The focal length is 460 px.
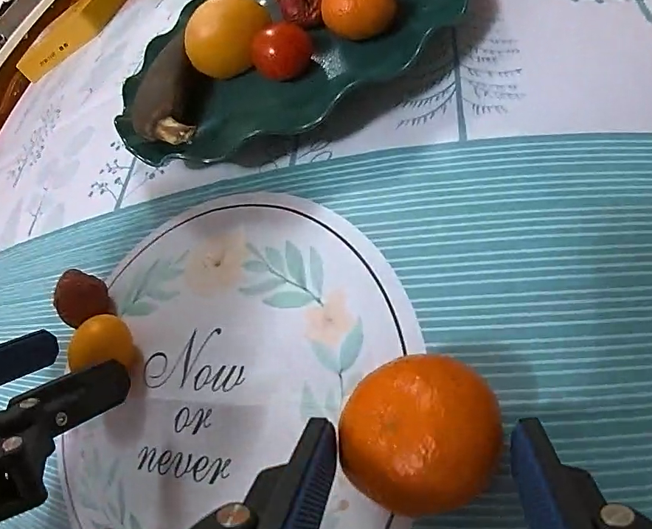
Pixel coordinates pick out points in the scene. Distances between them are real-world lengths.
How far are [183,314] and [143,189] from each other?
3.98 inches

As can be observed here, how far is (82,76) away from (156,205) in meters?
0.331

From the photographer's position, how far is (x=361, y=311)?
0.533ft

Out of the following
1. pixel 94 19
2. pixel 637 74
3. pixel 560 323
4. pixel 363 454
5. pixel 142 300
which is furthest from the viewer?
pixel 94 19

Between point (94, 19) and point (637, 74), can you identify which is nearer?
point (637, 74)

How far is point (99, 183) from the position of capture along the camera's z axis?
0.288 meters

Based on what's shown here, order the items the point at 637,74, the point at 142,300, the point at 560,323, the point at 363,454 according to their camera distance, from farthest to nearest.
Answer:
1. the point at 142,300
2. the point at 637,74
3. the point at 560,323
4. the point at 363,454

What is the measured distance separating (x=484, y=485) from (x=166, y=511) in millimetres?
132

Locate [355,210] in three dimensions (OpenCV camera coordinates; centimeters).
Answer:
(1.2, -2.2, 18.4)

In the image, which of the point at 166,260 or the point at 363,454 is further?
the point at 166,260

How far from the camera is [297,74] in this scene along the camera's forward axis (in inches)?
9.01

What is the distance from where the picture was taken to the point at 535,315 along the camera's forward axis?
5.34 inches

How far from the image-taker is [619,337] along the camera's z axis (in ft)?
0.395

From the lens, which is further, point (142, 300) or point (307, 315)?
point (142, 300)

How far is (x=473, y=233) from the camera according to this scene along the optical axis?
0.158 metres

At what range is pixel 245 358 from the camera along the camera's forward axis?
0.174 metres

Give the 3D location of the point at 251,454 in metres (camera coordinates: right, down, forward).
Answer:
(-0.030, 0.069, 0.155)

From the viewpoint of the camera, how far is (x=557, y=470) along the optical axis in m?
0.080

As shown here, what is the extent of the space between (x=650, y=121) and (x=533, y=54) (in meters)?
0.069

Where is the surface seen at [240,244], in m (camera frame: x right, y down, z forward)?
(-0.039, -0.009, 0.202)

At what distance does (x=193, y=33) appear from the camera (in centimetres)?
23.7

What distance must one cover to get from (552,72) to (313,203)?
5.00 inches

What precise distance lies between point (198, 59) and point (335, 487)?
0.236 metres
